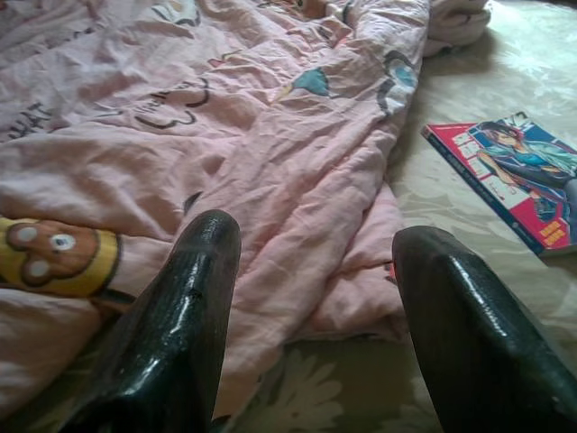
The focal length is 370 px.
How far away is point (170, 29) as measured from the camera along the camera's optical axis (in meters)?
0.539

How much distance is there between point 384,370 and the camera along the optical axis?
0.811 ft

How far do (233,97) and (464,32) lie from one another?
1.582ft

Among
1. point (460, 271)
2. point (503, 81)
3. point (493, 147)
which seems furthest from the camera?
point (503, 81)

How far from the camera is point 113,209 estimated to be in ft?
0.788

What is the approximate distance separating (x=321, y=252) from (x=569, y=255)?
0.768ft

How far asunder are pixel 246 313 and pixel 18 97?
34.1 centimetres

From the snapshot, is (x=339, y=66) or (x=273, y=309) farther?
(x=339, y=66)

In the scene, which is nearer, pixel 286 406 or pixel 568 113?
pixel 286 406

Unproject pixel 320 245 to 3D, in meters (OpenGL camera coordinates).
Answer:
(0.020, -0.021, -0.235)

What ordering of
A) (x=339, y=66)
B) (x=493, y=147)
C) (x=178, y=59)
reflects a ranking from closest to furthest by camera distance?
(x=339, y=66), (x=493, y=147), (x=178, y=59)

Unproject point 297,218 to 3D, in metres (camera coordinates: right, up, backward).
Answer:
(0.005, -0.003, -0.244)

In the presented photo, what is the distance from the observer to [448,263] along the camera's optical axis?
0.072 m

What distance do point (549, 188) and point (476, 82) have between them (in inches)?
10.88

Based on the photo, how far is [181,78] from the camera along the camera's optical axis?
0.459 m

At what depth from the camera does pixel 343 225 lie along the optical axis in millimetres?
251

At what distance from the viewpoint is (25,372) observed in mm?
194

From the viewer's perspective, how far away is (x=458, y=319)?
6.6 cm

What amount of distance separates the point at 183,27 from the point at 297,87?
32.2 centimetres

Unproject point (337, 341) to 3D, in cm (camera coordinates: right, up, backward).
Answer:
(3.2, -8.6, -24.4)

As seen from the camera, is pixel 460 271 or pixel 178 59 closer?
pixel 460 271

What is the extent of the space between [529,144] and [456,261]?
438 mm

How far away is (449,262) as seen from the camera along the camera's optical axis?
0.072 metres
